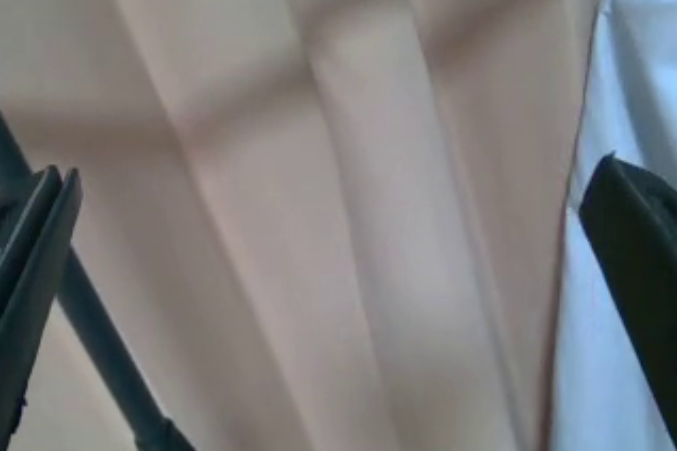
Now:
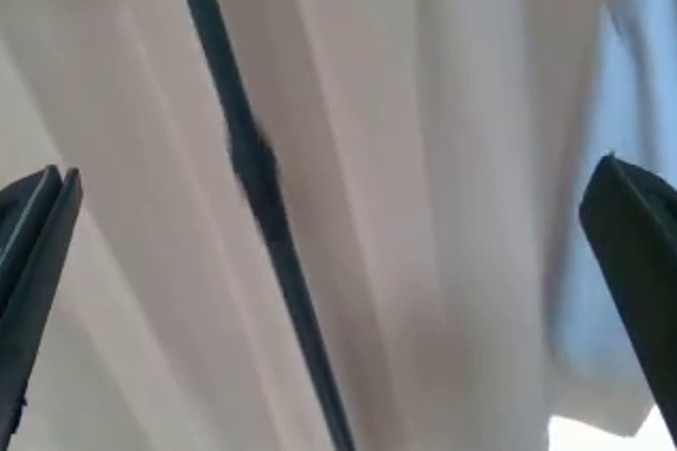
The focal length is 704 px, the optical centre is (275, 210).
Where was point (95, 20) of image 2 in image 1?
out of view
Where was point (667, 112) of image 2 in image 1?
hidden
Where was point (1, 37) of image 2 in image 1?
out of view
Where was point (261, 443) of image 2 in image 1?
out of view
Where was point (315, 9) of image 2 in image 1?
[235, 226]
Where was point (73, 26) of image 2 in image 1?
out of view
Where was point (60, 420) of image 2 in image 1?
out of view
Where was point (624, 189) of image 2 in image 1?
on the gripper
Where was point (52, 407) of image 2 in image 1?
out of view
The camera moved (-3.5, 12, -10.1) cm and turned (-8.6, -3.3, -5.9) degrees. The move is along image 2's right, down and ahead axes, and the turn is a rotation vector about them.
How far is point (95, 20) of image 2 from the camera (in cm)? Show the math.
In image 1: out of view, so can't triangulate
Estimated depth ≈ 65.5 cm
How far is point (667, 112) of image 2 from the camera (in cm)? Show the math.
In image 1: hidden, so can't triangulate
Estimated depth ≈ 65.5 cm
